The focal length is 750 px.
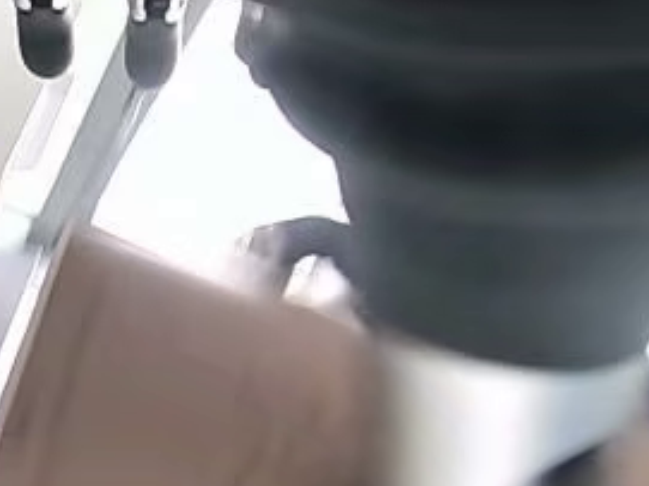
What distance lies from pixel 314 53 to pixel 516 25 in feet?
0.056

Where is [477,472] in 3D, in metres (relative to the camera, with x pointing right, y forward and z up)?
(0.018, 0.100, -0.028)

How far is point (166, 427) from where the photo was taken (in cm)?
11.6

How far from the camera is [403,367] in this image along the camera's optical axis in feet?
0.304

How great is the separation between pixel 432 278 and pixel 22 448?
6.8 centimetres

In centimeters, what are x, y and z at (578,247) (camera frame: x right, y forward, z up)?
(2.3, 7.6, 0.0)

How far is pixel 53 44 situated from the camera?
148 millimetres

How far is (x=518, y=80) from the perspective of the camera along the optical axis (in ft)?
0.219

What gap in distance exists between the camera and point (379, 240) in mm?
79

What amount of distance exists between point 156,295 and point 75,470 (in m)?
0.031

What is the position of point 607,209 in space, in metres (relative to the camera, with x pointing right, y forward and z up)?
(0.024, 0.071, 0.003)

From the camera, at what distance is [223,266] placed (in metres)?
0.134

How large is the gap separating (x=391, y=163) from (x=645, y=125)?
0.068 feet

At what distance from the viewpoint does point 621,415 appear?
0.333ft

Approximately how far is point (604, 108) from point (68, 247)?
0.088 meters

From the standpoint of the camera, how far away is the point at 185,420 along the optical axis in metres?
0.118

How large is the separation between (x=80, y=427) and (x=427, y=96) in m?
0.075

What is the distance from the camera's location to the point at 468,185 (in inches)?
2.80
